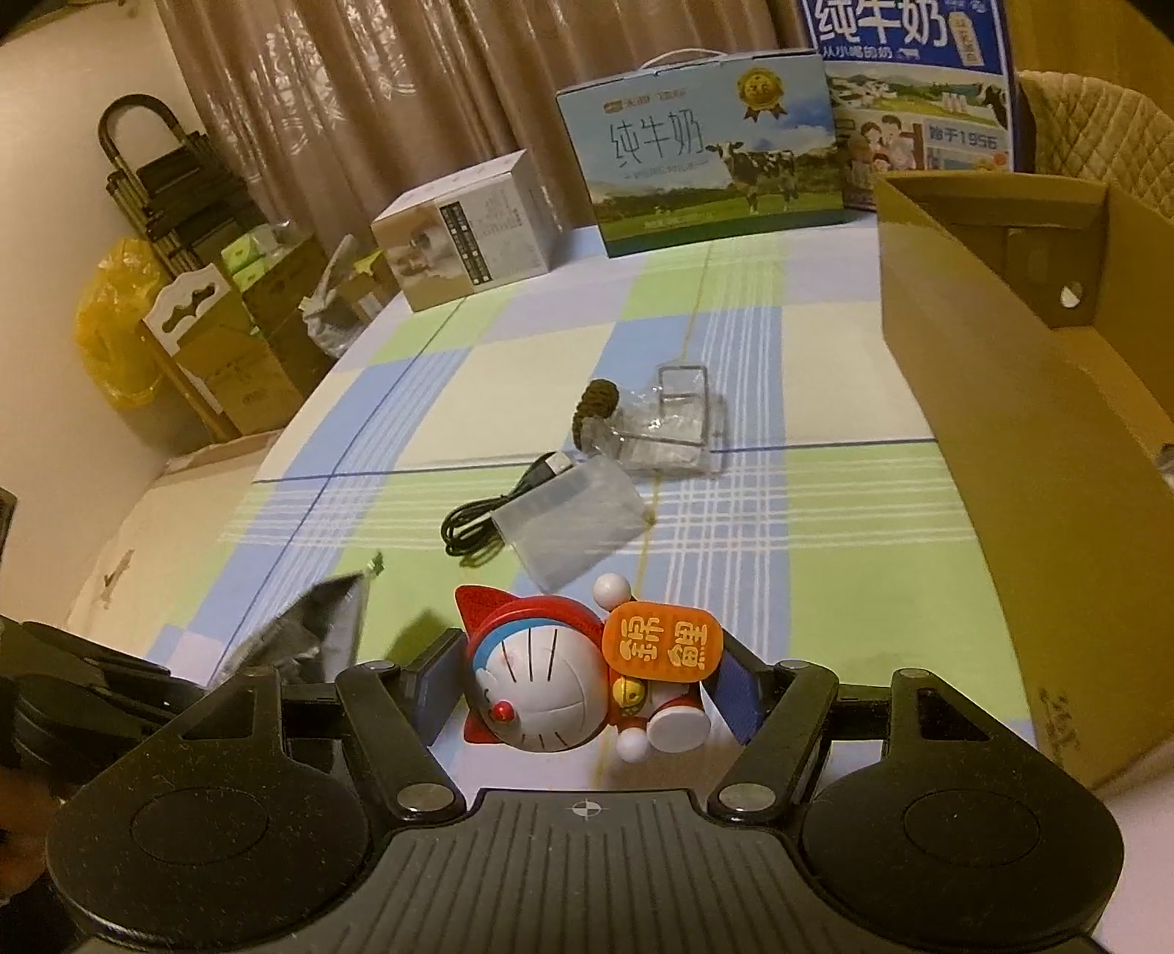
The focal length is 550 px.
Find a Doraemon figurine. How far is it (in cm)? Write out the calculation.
Location: (556, 674)
Endpoints: (471, 677), (717, 661)
Span in pixels = √((717 - 471)² + (677 - 661)²) = 247 px
Actual span ≈ 5.6 cm
Distance from the camera = focal length × actual span / span in pixels = 550 × 5.6 / 247 = 12.5 cm
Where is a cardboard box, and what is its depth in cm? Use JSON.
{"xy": [1029, 329], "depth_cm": 13.6}
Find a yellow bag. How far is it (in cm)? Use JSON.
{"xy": [119, 362], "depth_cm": 106.1}
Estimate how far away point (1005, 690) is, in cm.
17.3
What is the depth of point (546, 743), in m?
0.118
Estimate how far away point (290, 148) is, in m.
1.313
